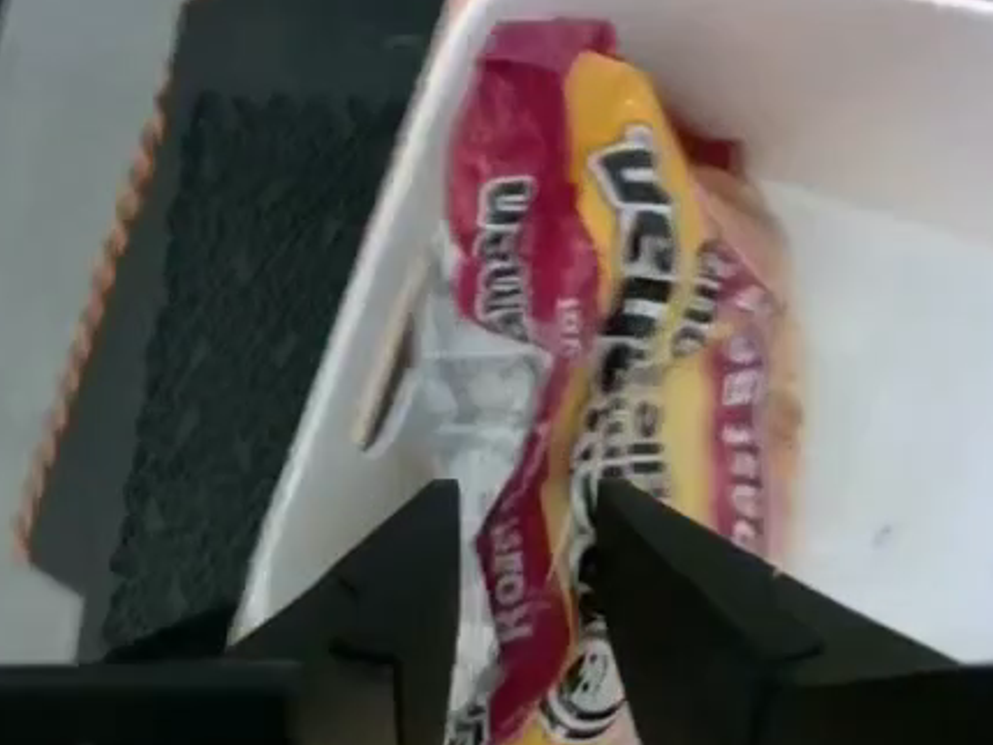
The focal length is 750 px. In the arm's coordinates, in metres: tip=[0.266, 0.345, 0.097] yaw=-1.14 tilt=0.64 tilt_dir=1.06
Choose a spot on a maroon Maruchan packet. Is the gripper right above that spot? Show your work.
Maroon Maruchan packet: pixel (635, 355)
Going straight down, the gripper lands at: (526, 514)
Gap right in the image ≈ 0.018 m
Gap up in the image ≈ 0.022 m
Image right, in the arm's axes = (cos(yaw), sin(yaw)) = (cos(-1.14), sin(-1.14)) = (0.418, -0.909)
Image up, in the arm's axes = (-sin(yaw), cos(yaw)) = (0.909, 0.418)
Move = gap right × image right + gap up × image up = 0.018 × (0.418, -0.909) + 0.022 × (0.909, 0.418) = (0.028, -0.007) m
New position = tip + move = (0.266, 0.345) + (0.028, -0.007) = (0.294, 0.338) m
Distance to move = √(0.028² + (-0.007)²) = 0.029 m
Lined up (within 0.02 m)? 0.029 ≥ 0.02, so no
